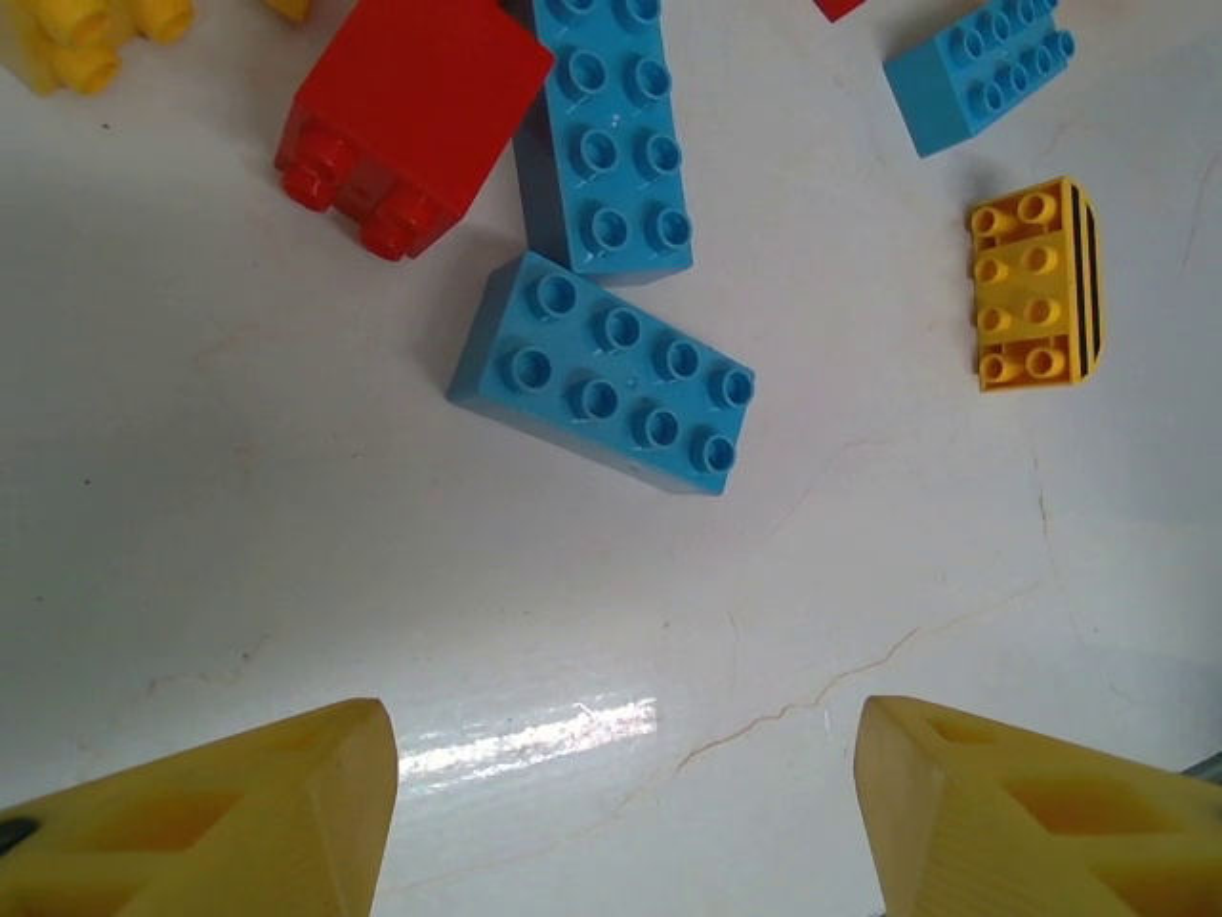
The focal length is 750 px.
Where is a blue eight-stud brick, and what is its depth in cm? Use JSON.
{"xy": [602, 373], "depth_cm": 15.7}
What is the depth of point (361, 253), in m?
0.152
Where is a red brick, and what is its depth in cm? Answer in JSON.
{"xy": [411, 115], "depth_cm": 12.5}
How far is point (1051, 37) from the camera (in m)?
0.241
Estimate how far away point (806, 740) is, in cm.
21.2
